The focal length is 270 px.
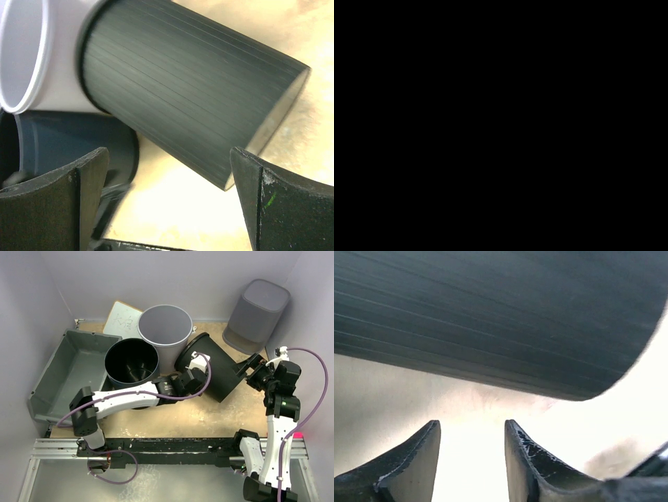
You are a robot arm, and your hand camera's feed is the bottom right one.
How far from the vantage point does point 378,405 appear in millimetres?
311

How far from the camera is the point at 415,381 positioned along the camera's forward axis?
324 millimetres

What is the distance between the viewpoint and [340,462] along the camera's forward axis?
0.959 ft

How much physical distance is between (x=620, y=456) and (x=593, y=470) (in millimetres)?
44

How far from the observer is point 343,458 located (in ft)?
0.964

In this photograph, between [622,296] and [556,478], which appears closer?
[556,478]

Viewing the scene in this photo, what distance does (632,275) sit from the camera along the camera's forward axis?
182 millimetres

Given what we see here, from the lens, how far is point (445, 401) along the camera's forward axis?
0.329 metres

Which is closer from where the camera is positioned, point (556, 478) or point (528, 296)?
point (556, 478)

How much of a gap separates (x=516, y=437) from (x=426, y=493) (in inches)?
1.75

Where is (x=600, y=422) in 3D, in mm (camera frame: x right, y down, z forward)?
(134, 62, 371)

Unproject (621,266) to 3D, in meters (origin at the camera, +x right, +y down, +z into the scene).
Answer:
(0.077, -0.070, 0.177)

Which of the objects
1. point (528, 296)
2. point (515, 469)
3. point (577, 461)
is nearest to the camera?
point (515, 469)

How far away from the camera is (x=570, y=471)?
0.078 m

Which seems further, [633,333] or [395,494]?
[633,333]

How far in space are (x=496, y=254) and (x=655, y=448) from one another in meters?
0.356

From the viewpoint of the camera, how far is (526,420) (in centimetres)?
34.8

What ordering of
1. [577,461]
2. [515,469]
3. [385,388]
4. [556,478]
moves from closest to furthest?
1. [556,478]
2. [515,469]
3. [385,388]
4. [577,461]

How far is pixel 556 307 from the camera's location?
180 millimetres

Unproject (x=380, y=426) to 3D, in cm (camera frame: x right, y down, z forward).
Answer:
(-14.0, 5.9, 30.8)

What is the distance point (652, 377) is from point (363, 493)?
425 mm

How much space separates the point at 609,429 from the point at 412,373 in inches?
10.58

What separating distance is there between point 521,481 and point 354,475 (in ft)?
0.160
